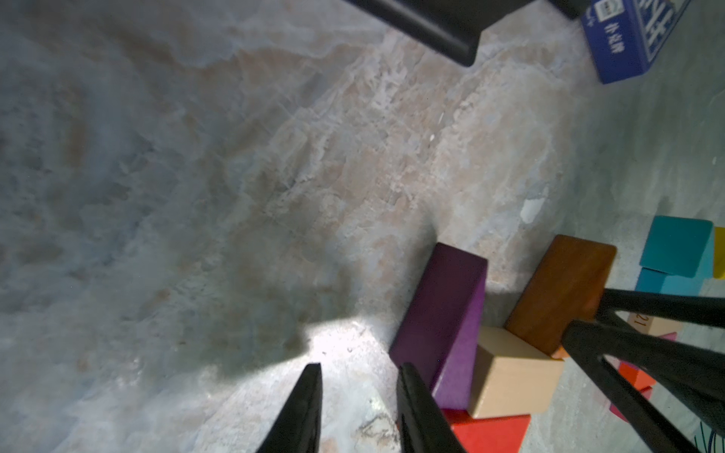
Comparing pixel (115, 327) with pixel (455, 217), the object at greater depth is pixel (455, 217).
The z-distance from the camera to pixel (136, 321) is 8.0 cm.
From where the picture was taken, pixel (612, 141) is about 15.9 cm away.
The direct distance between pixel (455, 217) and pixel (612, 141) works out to 12.8 cm.
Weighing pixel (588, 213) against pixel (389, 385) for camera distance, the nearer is pixel (389, 385).
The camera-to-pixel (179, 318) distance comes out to 8.4 cm.
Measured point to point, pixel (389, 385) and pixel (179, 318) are 9.8 cm apart.
